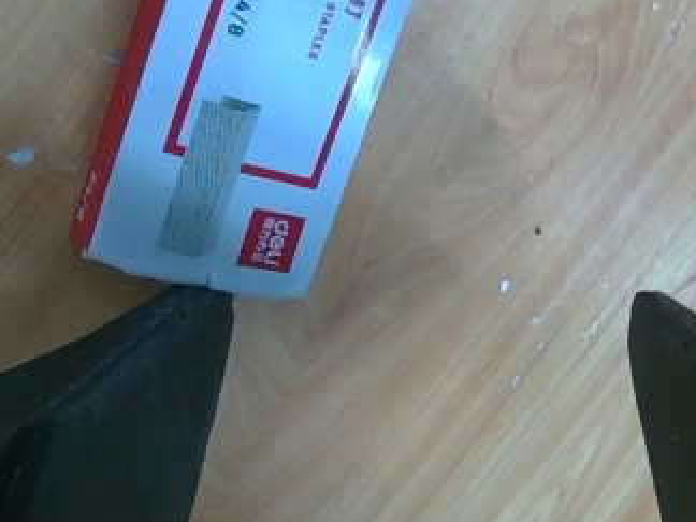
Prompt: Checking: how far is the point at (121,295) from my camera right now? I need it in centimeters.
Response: around 14.9 cm

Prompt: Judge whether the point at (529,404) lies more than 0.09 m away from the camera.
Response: yep

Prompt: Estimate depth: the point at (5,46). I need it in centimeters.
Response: around 12.6 cm

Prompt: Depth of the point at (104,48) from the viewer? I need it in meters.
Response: around 0.132 m

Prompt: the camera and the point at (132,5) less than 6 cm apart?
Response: nope

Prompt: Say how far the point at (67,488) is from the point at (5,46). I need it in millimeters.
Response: around 68 mm

